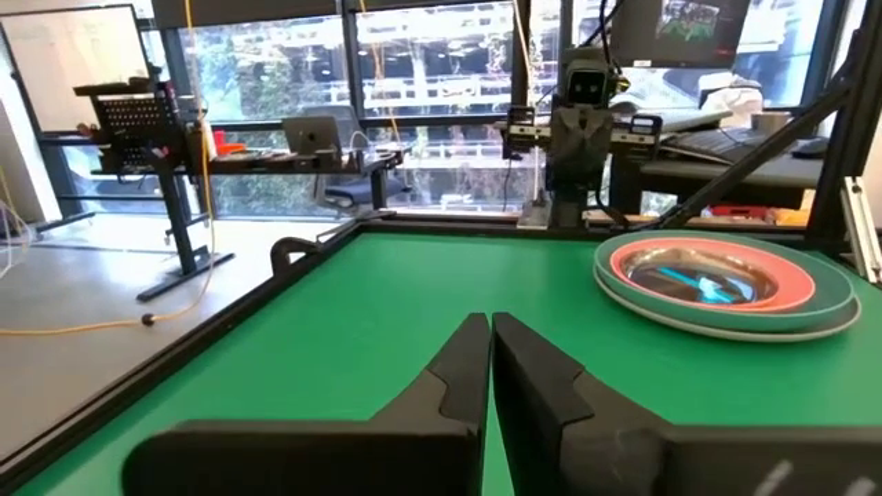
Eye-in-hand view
[request] How far is the teal plate located at column 819, row 310 beyond where the jaws currently end, along the gripper axis (centimeters)?
[reply] around 26.6 cm
[request] The teal plate located at column 819, row 310 - right of the hand or not? Answer yes or no.
[reply] yes
